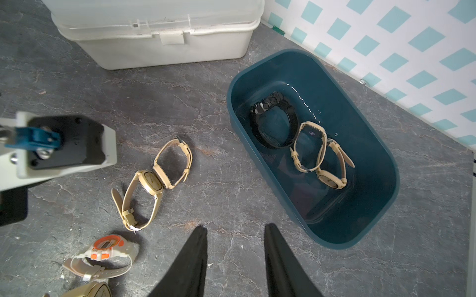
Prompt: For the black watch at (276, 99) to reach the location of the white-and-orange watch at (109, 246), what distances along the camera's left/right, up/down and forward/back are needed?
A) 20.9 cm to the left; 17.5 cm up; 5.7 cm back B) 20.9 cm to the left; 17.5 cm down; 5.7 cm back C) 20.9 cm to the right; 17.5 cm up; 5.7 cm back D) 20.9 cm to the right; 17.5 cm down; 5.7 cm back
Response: B)

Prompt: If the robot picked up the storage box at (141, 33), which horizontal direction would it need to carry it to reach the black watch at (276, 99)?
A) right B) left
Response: A)

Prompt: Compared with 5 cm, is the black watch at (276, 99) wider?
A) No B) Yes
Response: B)

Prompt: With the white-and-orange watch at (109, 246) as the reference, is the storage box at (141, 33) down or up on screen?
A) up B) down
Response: A)

